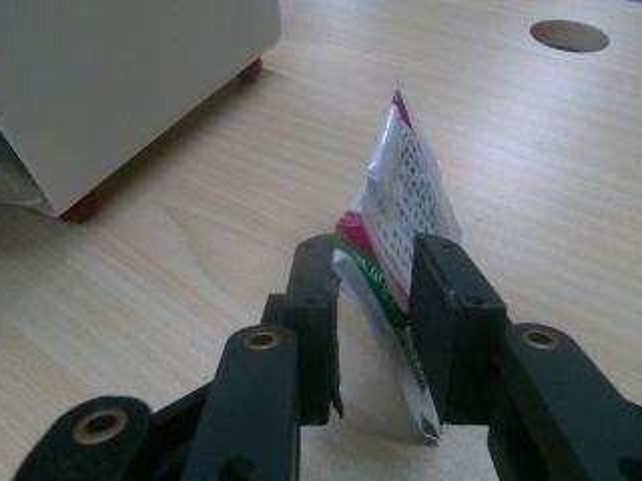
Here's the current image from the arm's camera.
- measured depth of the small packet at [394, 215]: 10.6 cm
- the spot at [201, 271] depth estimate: 16.2 cm
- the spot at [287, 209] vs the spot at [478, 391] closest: the spot at [478, 391]
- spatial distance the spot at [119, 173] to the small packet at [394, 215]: 14.6 cm
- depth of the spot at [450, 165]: 19.7 cm
